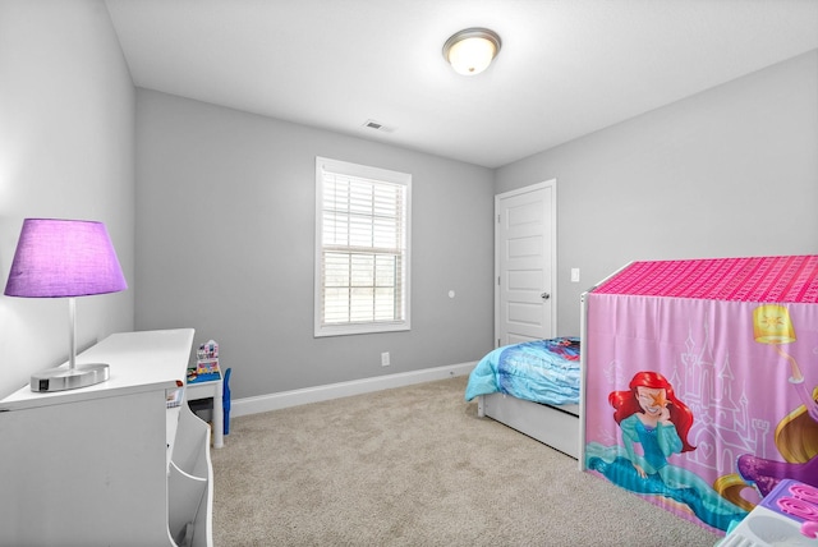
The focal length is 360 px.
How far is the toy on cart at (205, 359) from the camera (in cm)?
253.3
